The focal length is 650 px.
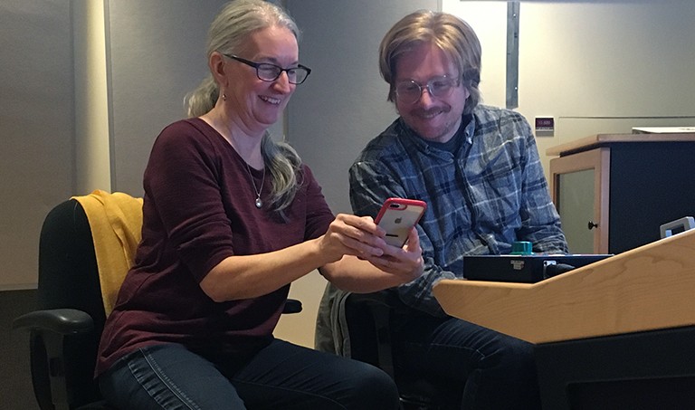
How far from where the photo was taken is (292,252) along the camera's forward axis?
1.18m

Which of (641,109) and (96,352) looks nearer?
(96,352)

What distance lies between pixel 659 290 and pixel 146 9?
6.81 feet

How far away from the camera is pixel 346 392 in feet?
4.01

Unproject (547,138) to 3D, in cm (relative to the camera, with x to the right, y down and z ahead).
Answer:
(91, -30, 296)

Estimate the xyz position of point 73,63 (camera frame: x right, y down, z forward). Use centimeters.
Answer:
(-93, -48, 221)

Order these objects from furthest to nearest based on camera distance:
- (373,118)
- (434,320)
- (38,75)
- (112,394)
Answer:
(373,118) > (38,75) > (434,320) > (112,394)

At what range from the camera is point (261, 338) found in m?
1.32

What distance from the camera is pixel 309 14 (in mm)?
2896

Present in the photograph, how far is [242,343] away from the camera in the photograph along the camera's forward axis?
1.29m

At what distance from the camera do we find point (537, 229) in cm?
163

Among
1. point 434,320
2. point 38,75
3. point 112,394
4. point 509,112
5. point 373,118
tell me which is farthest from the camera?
point 373,118

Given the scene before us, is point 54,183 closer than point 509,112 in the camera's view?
No

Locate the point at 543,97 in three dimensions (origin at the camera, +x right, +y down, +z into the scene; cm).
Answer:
(89, -49, 296)

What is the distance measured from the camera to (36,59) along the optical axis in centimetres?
216

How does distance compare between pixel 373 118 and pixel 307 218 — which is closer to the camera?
pixel 307 218

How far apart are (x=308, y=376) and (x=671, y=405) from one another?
724 millimetres

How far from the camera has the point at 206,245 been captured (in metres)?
1.18

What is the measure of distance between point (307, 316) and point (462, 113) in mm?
1481

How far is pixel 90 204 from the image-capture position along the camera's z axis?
141 cm

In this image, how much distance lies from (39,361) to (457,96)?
1086 millimetres

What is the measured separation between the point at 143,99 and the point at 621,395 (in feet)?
6.36

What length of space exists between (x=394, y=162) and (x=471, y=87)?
0.29 metres
